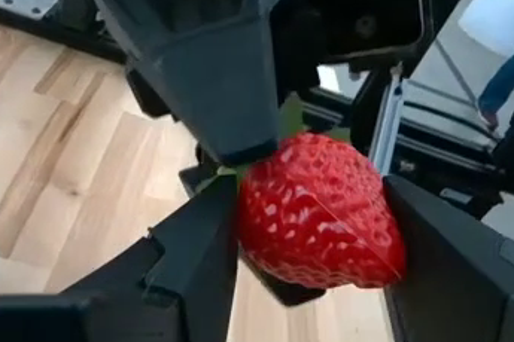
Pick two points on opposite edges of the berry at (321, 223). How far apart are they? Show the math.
True size ≈ 3.0 cm
Edges: (321, 134), (321, 289)
Apparent size = 289 - 134 = 155 px
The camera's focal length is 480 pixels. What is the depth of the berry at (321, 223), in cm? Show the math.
Depth = focal length × true size / apparent size = 480 × 3.0 / 155 = 9.3 cm
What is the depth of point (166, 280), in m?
0.061
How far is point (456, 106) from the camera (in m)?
2.906
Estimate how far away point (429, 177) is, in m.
0.648
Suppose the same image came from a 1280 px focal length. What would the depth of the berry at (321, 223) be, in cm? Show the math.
Depth = focal length × true size / apparent size = 1280 × 3.0 / 155 = 24.8 cm
